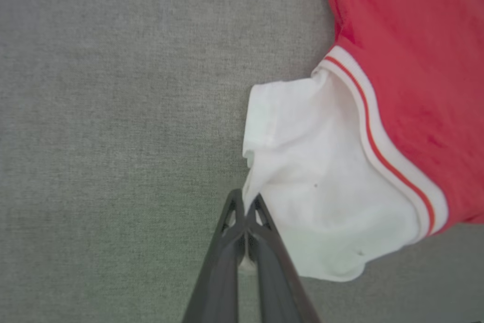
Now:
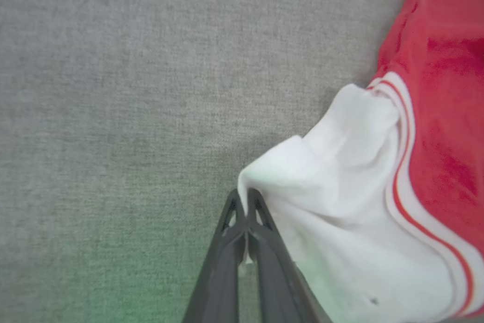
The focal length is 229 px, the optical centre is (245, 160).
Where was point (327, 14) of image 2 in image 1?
out of view
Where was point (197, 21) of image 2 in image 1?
out of view
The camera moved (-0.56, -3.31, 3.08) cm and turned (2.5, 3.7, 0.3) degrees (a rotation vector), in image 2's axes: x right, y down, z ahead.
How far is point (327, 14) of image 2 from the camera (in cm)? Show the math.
Match in image 1: out of view, so can't triangulate
Depth by eye ≈ 12.8 cm
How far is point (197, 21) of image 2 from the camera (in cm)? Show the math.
Match in image 1: out of view, so can't triangulate
Depth by eye ≈ 11.3 cm
